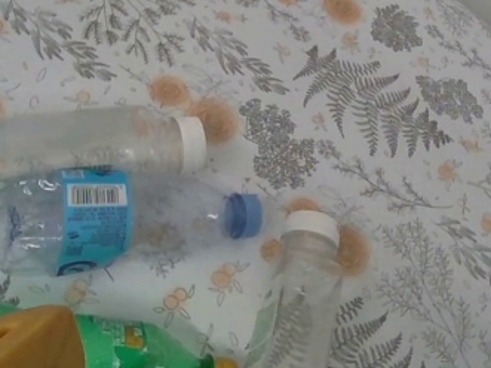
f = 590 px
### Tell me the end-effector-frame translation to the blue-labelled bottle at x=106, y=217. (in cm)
12.8 centimetres left; 12.4 centimetres down; 20.5 centimetres forward

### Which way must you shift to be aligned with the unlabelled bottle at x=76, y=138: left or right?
left

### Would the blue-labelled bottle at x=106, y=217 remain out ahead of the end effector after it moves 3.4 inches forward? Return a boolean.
true

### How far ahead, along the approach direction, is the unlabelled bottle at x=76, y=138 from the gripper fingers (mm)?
about 242 millimetres

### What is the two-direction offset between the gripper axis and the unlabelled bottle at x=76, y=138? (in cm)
15.3 centimetres left; 9.2 centimetres down

